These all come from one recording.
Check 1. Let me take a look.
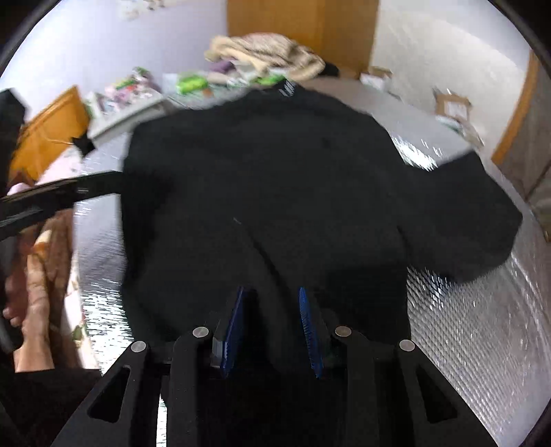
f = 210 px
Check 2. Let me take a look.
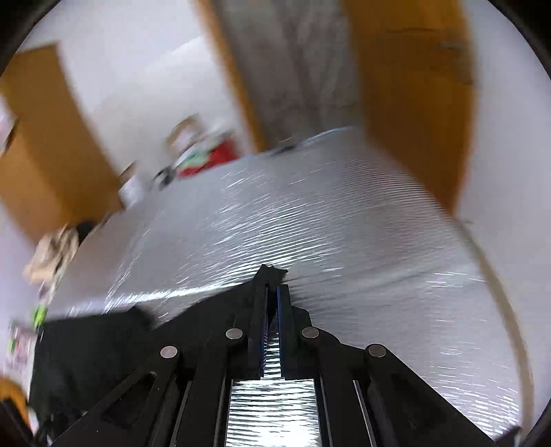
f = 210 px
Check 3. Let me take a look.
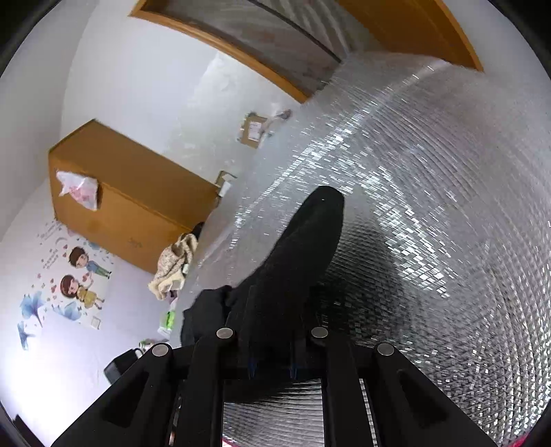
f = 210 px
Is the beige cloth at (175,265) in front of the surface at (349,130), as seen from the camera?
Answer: no
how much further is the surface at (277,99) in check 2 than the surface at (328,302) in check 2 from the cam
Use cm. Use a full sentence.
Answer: The difference in camera distance, the surface at (277,99) in check 2 minus the surface at (328,302) in check 2, is 104.5 centimeters.
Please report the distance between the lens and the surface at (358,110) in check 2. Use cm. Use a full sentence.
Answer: The scene depth at the surface at (358,110) in check 2 is 126.9 centimeters.
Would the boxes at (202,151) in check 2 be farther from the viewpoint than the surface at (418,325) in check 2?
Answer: yes
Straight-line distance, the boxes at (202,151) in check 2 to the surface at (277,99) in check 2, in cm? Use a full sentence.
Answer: The 3D distance between the boxes at (202,151) in check 2 and the surface at (277,99) in check 2 comes to 68.0 centimeters.
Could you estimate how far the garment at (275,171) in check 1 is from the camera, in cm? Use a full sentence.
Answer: The z-distance from the camera to the garment at (275,171) in check 1 is 19.1 centimeters.
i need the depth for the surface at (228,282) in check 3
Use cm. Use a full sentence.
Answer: Relative to the camera, the surface at (228,282) in check 3 sits at a depth of 38.0 centimeters.
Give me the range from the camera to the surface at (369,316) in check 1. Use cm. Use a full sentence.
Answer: The z-distance from the camera to the surface at (369,316) in check 1 is 12.3 centimeters.
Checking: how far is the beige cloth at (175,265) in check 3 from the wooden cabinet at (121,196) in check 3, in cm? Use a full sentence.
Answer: A straight line from the beige cloth at (175,265) in check 3 to the wooden cabinet at (121,196) in check 3 would be 59.2 centimeters long.
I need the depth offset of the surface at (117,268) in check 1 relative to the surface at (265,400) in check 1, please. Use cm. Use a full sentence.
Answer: The distance from the camera to the surface at (117,268) in check 1 exceeds that to the surface at (265,400) in check 1 by 4.4 centimeters.
